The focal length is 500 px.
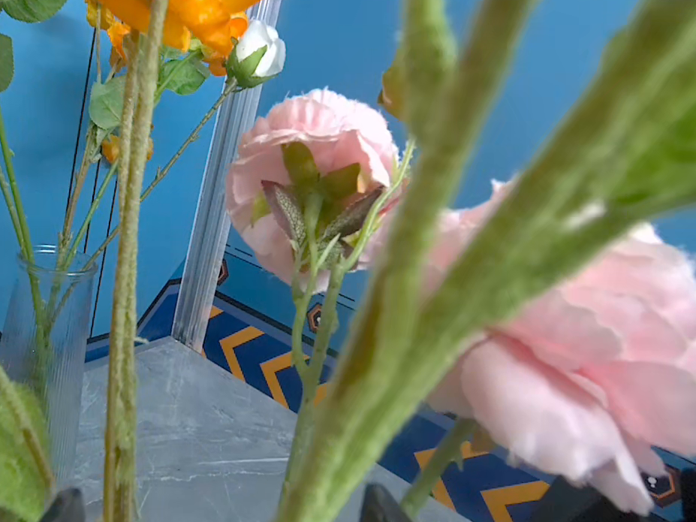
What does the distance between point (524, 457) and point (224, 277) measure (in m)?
0.743

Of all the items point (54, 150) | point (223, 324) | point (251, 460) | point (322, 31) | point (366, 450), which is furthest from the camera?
point (223, 324)

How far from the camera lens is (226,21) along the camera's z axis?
0.172 metres

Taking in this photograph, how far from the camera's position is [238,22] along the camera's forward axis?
0.184 m

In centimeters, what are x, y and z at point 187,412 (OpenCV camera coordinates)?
(-20.2, 17.6, 60.8)

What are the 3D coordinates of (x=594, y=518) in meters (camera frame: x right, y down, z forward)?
(0.077, 0.079, 0.198)

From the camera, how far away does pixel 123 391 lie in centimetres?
12.6

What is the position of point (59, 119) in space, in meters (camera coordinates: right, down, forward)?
(-0.322, -0.149, 0.501)

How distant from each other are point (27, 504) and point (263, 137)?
0.456 feet

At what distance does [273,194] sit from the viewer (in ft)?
0.667

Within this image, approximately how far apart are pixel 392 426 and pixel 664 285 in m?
0.068

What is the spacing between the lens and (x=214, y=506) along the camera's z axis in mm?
489

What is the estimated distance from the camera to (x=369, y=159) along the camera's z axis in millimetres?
197

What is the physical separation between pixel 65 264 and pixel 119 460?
0.335m

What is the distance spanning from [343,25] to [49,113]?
0.413m

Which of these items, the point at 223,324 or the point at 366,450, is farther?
the point at 223,324

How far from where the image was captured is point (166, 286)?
0.774m

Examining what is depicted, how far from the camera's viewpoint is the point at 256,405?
68.2 centimetres

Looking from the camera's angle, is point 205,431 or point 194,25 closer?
point 194,25

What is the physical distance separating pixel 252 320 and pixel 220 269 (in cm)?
9.7

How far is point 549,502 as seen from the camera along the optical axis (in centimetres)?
20.2

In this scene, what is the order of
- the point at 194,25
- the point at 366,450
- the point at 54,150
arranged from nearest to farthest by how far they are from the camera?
the point at 366,450, the point at 194,25, the point at 54,150
